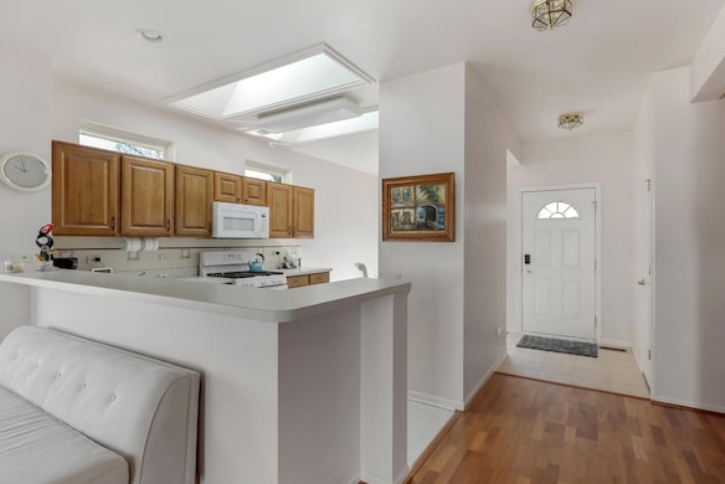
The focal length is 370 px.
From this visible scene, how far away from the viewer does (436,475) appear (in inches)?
78.1

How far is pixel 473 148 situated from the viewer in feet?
9.83

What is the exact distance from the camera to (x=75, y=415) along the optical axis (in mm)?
1656

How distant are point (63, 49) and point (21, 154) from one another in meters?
0.82

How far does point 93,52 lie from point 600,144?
5242mm

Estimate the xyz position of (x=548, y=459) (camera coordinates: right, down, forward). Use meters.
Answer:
(1.08, 1.27, 2.11)

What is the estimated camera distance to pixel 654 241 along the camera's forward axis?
9.51 ft

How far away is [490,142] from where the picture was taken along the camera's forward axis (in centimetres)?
349

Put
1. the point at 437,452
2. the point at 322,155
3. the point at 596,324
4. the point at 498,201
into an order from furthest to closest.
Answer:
the point at 322,155
the point at 596,324
the point at 498,201
the point at 437,452

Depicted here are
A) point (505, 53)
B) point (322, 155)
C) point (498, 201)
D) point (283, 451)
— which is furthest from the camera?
point (322, 155)

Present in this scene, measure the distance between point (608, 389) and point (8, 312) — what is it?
4719 mm

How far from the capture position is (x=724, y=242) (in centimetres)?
266

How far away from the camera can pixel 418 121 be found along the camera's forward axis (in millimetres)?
3014

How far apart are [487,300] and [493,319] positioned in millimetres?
335

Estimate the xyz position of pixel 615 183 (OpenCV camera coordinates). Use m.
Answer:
(3.11, -0.72, 4.49)

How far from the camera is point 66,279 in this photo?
2.15 meters

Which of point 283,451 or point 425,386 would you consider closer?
point 283,451

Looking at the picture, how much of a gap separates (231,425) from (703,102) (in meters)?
3.77

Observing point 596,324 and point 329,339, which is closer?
point 329,339

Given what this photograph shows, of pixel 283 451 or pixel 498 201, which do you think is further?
pixel 498 201

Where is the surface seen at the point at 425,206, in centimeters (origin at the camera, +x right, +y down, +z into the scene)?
(50, -28, 293)

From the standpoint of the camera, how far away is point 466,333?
9.39 feet

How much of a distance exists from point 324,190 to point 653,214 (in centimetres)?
445
